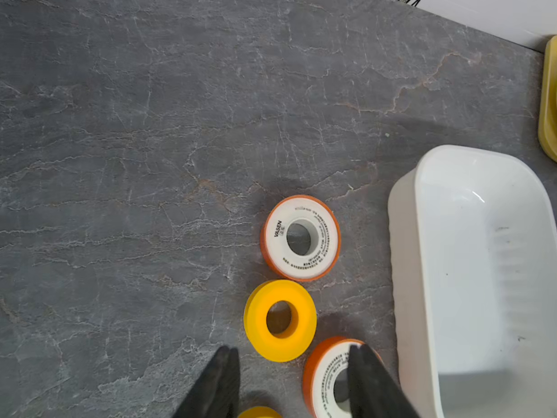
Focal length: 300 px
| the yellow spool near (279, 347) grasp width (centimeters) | 5.9 |
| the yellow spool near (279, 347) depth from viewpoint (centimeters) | 23.9 |
